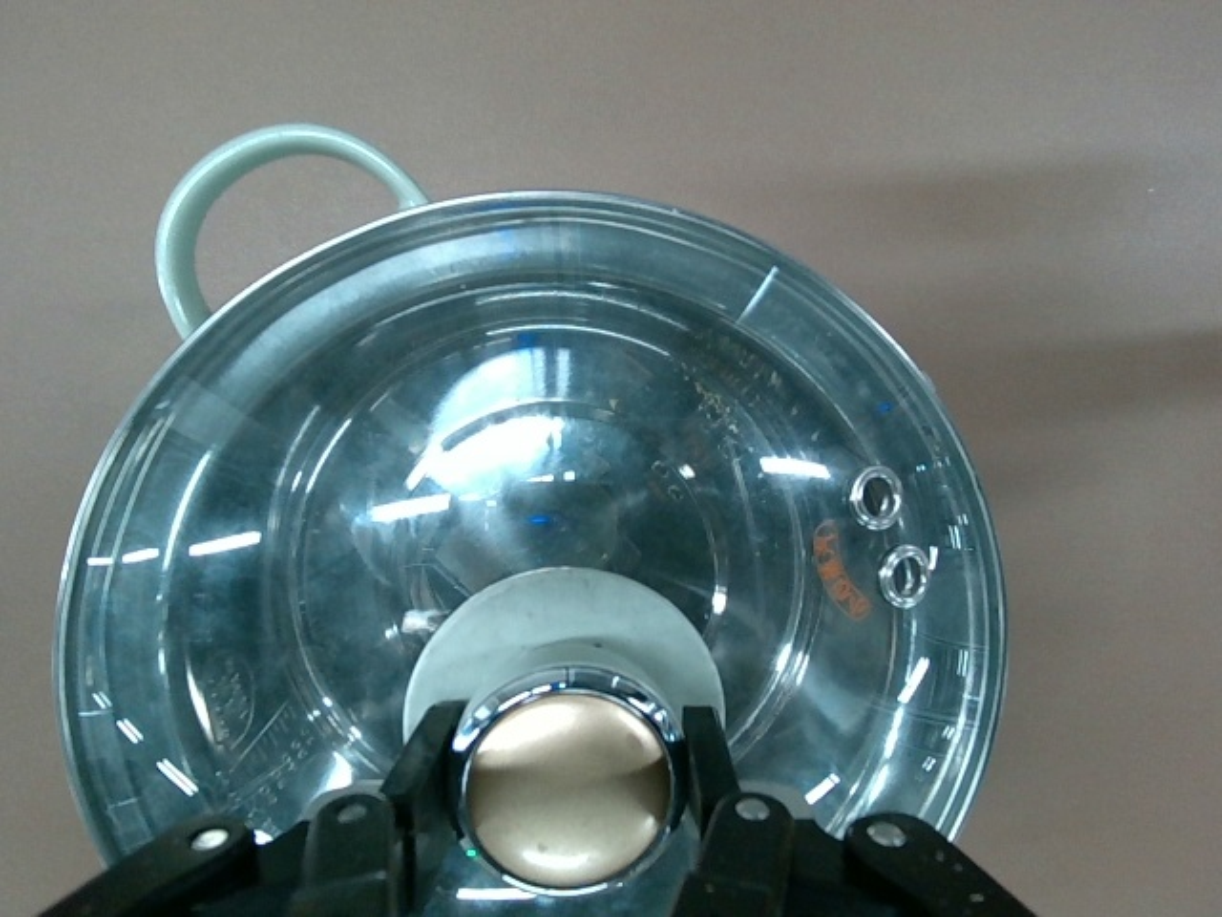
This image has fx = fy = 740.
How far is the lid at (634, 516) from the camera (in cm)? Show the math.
Real span: about 22.4 cm
Opposite edges: (75, 531), (983, 507)
Apparent span = sqrt((983 - 75)^2 + (531 - 507)^2) = 908 px
Distance = focal length * real span / apparent span = 740 * 22.4 / 908 = 18.3 cm
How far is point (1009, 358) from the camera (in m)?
0.335
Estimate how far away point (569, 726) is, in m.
0.132
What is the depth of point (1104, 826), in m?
0.364
